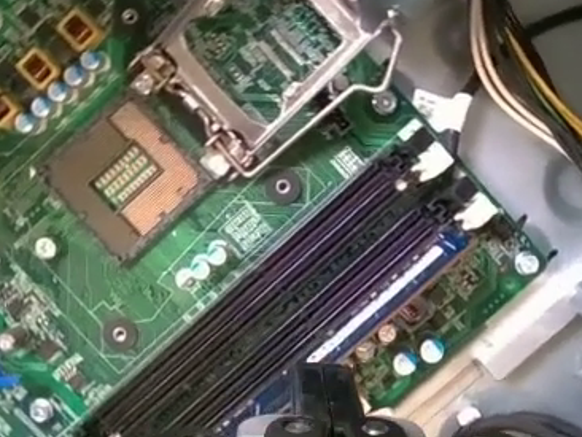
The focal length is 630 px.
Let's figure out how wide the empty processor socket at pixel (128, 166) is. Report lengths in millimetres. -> Best guess: 40 millimetres.
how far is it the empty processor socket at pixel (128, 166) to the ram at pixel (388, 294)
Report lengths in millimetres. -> ~94 millimetres
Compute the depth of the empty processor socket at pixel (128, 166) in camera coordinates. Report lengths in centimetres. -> The depth is 20.8 centimetres.
